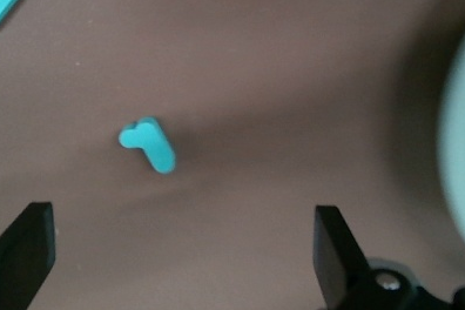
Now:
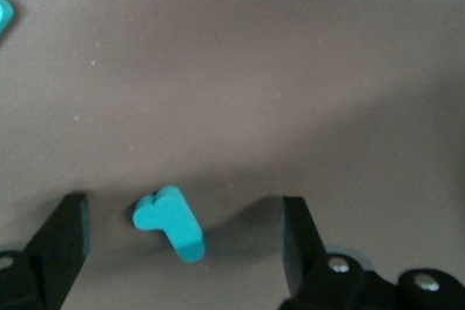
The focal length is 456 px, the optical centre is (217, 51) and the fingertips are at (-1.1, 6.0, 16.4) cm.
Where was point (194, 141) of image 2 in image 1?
[168, 82]
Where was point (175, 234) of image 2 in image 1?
[152, 152]
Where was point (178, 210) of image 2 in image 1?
[154, 133]
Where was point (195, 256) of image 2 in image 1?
[167, 168]
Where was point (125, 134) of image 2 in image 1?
[114, 76]
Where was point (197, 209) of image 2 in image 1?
[170, 134]
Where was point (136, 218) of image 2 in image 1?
[121, 138]
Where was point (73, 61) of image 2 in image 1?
[74, 20]
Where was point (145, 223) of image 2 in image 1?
[128, 142]
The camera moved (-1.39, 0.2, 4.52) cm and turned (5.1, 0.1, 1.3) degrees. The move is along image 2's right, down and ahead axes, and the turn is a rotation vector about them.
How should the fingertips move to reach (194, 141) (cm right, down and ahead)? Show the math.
In image 1: (168, 82)
Lens distortion: small
With the camera's turn undone = (168, 82) rotated by (-5.1, -0.1, -1.3) degrees = (168, 124)
Disparity in x = 168 - 194 = -26 px
Pixels from centre = 168 - 217 = -49 px
Depth = (focal length * move right - pixels from centre * move ahead) / disparity = (456 * (-1.39) - (-49) * 4.52) / (-26) = (-633.84 - (-221.48)) / (-26) = -412.36 / (-26) = 15.9 cm
Right of the camera = (x - centre x) * depth / focal length = (194 - 217) * 15.9 / 456 = -0.8 cm
Down from the camera = (y - centre y) * depth / focal length = (141 - 51) * 15.9 / 456 = 3.1 cm
From the fingertips = (right, down, depth) - fingertips = (-0.8, 3.1, 15.9) - (-1.1, 6.0, 16.4) = (0.3, -2.9, -0.5) cm
If I closed now, would that point be between the fingertips? no
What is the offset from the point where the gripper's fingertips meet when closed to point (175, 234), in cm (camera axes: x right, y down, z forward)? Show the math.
In image 1: (152, 152)
Lens distortion: small
With the camera's turn undone = (152, 152) rotated by (-5.1, -0.1, -1.3) degrees = (152, 197)
Disparity in y = 197 - 234 = -37 px
Pixels from centre = 197 - 51 = 146 px
Depth = (focal length * move down - pixels from centre * move ahead) / disparity = (456 * 0.2 - 146 * 4.52) / (-37) = (91.2 - 659.92) / (-37) = -568.72 / (-37) = 15.4 cm
Right of the camera = (x - centre x) * depth / focal length = (175 - 217) * 15.4 / 456 = -1.4 cm
Down from the camera = (y - centre y) * depth / focal length = (234 - 51) * 15.4 / 456 = 6.2 cm
From the fingertips = (right, down, depth) - fingertips = (-1.4, 6.2, 15.4) - (-1.1, 6.0, 16.4) = (-0.3, 0.2, -1.0) cm
If I closed now, would that point be between the fingertips? yes
